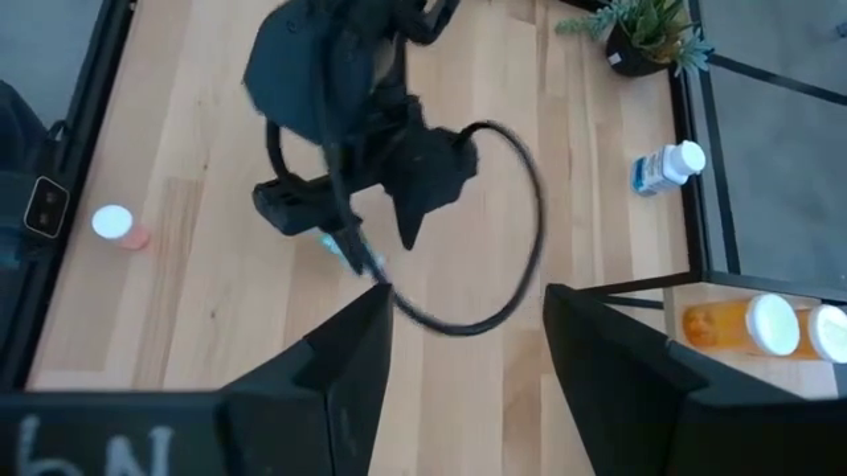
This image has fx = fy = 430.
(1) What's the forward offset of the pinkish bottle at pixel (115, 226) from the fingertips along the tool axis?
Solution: 21.7 centimeters in the pointing direction.
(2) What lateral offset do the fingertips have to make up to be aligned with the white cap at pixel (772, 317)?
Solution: 25.3 centimeters right to line up with the white cap at pixel (772, 317).
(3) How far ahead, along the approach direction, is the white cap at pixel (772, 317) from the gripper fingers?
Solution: 18.5 centimeters forward.
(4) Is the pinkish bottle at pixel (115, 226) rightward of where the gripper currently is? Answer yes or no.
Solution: No
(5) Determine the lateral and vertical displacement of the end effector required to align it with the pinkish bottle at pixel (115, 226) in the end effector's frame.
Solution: In the end effector's frame, pointing the fingers straight at the pinkish bottle at pixel (115, 226) calls for a shift of 25.3 centimeters left and 5.4 centimeters down.
